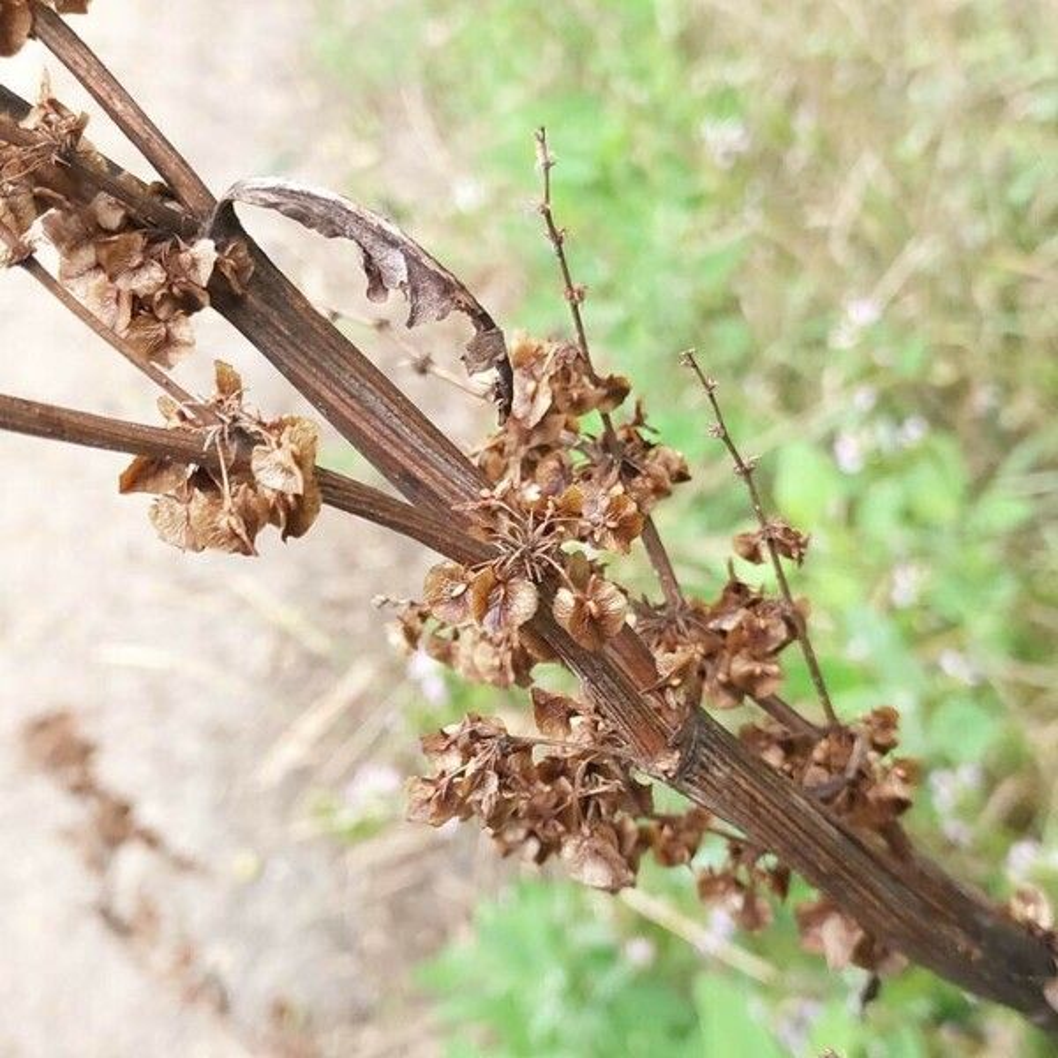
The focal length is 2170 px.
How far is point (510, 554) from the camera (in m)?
0.14
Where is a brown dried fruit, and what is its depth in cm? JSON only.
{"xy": [589, 607], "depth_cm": 14.2}
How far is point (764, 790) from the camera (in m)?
0.16
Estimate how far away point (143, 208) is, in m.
0.14
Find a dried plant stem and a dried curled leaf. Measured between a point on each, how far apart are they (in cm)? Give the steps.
Dried plant stem: at (586, 353), depth ≈ 16.0 cm
Dried curled leaf: at (388, 267), depth ≈ 14.5 cm
Gap in the image plane ≈ 1.4 cm
Depth gap = 16.0 - 14.5 = 1.5 cm
Straight-line distance = sqrt(gap in the image plane^2 + depth gap^2) = sqrt(1.4^2 + 1.5^2) = 2.1 cm
